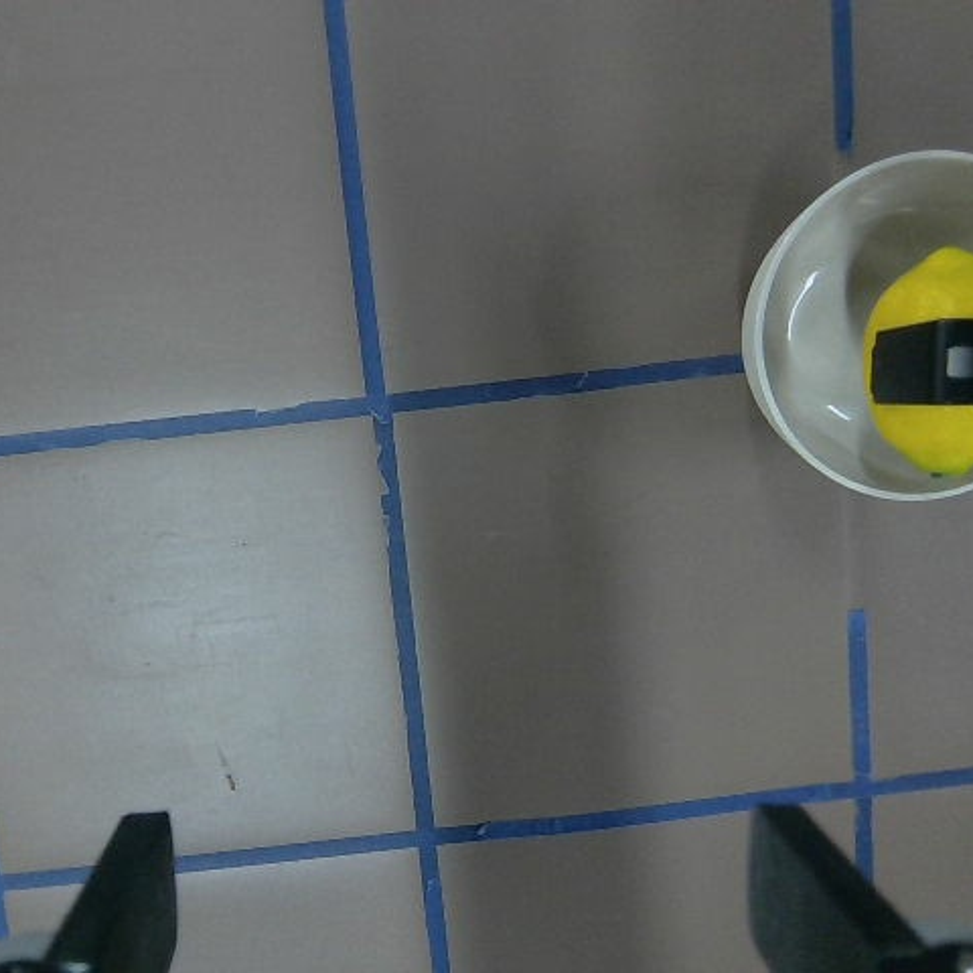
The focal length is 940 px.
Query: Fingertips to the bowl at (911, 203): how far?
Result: Around 42.7 cm, I'd say.
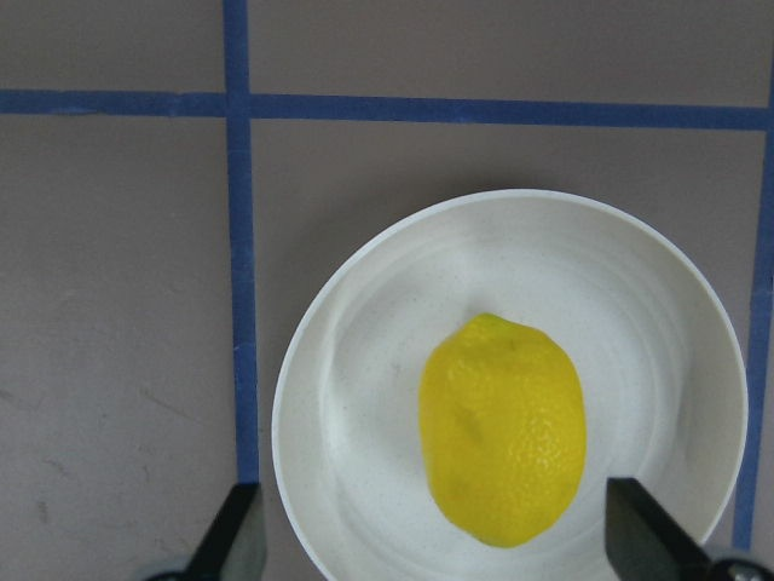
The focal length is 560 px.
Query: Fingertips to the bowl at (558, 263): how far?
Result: Around 12.4 cm, I'd say.
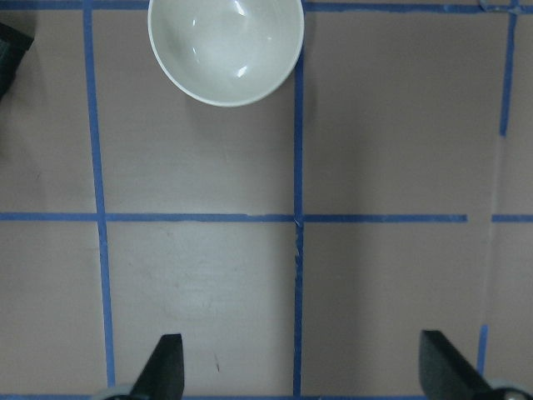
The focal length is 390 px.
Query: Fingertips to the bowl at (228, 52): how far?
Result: Around 36.7 cm, I'd say.
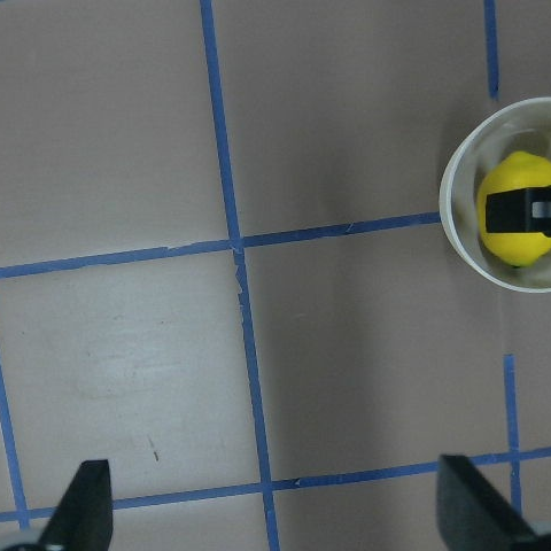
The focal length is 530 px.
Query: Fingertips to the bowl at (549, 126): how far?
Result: Around 42.5 cm, I'd say.
